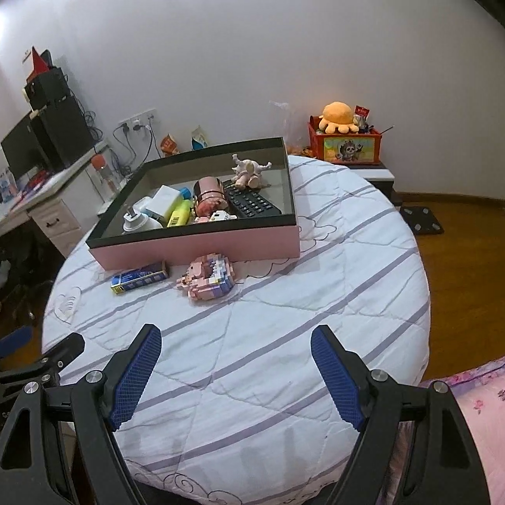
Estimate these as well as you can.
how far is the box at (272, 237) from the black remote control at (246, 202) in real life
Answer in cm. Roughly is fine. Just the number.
9

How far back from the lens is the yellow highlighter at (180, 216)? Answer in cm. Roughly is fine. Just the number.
33

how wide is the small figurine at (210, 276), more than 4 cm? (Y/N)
Y

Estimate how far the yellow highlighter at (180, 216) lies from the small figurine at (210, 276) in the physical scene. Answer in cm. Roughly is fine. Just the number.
13

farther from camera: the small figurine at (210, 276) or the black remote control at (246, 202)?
black remote control

